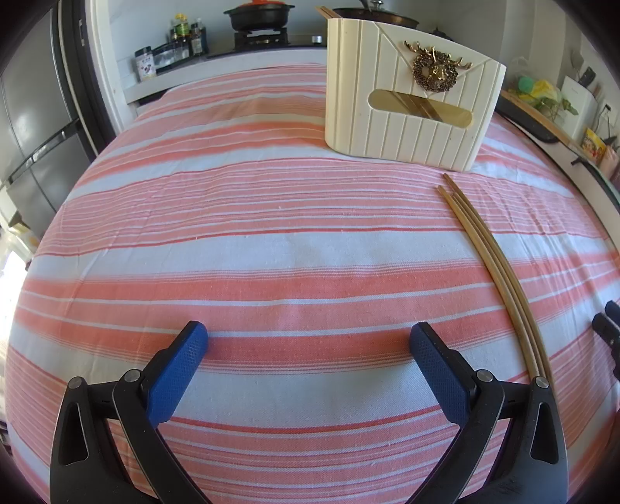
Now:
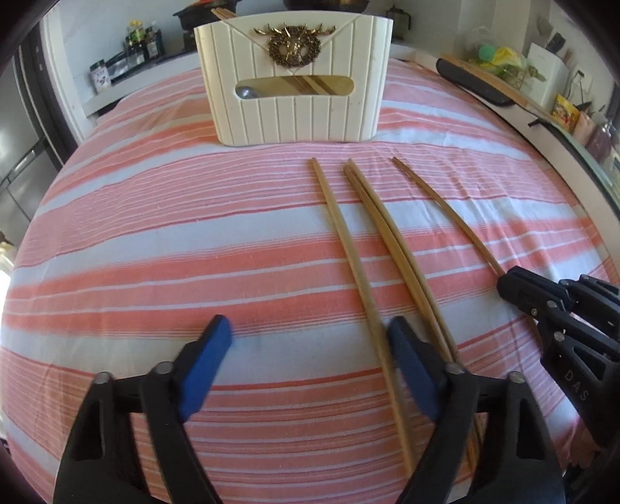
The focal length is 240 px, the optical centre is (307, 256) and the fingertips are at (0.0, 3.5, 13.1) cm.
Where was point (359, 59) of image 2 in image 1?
[481, 98]
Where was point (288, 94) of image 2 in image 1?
[414, 113]
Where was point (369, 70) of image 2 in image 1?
[486, 109]
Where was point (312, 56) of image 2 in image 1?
[449, 85]
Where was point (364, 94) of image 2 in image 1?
[477, 130]
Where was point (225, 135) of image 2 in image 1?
[341, 141]
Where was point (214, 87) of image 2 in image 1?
[346, 89]
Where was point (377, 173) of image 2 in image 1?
[485, 205]
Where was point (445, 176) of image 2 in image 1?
[527, 213]
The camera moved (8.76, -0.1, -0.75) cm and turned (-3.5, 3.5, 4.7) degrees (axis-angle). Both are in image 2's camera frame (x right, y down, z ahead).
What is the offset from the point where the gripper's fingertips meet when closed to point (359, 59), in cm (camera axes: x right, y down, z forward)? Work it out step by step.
In image 1: (481, 98)
Lens distortion: too large to triangulate
Depth by eye: about 13.4 cm
Right of the camera: about 3.9 cm
Down from the camera: about -15.1 cm
From the fingertips = (right, down, depth) - fingertips = (3.9, -15.1, 13.4) - (0.0, 3.5, 13.1) = (3.9, -18.6, 0.3) cm
Between the fingers? no
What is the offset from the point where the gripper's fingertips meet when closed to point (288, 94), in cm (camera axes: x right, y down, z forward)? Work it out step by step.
In image 1: (414, 113)
Lens distortion: too large to triangulate
Depth by eye: about 16.3 cm
Right of the camera: about -1.6 cm
Down from the camera: about -13.3 cm
From the fingertips = (right, down, depth) - fingertips = (-1.6, -13.3, 16.3) - (0.0, 3.5, 13.1) = (-1.6, -16.8, 3.2) cm
Between the fingers? no
